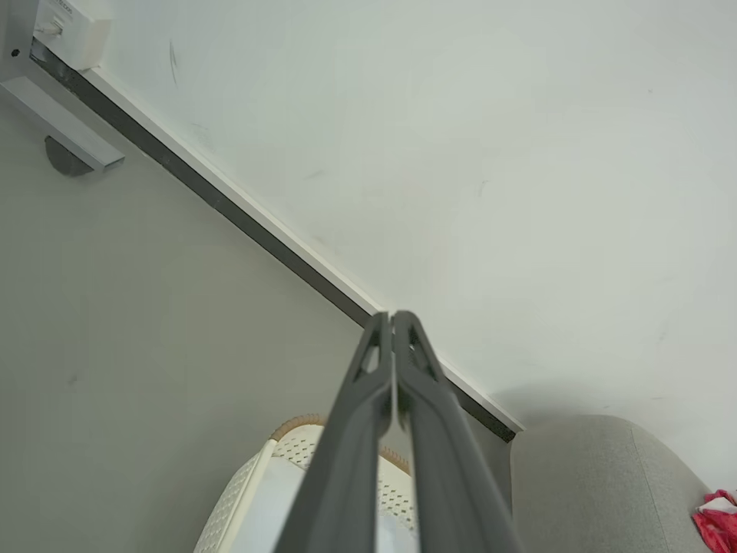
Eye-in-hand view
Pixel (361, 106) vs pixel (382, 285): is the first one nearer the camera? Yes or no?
yes
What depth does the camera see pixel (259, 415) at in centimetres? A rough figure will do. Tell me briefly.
From the lens, pixel (259, 415) is about 54 cm away.
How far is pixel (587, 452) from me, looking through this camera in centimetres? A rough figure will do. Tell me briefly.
Pixel (587, 452) sits 59 cm from the camera.
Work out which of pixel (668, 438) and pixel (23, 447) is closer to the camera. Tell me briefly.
Looking at pixel (668, 438) and pixel (23, 447), the camera sits closer to pixel (23, 447).
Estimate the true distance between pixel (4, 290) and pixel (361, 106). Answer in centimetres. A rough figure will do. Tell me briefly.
Between pixel (4, 290) and pixel (361, 106), the distance is 50 cm.
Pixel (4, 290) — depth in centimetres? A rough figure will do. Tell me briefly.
The distance from the camera to pixel (4, 290) is 43 cm.
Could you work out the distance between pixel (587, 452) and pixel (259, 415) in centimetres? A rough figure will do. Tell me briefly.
Going straight from pixel (587, 452) to pixel (259, 415) covers 53 cm.
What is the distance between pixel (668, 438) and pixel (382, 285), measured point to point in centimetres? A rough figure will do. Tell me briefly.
Pixel (382, 285) lies at a distance from pixel (668, 438) of about 73 cm.
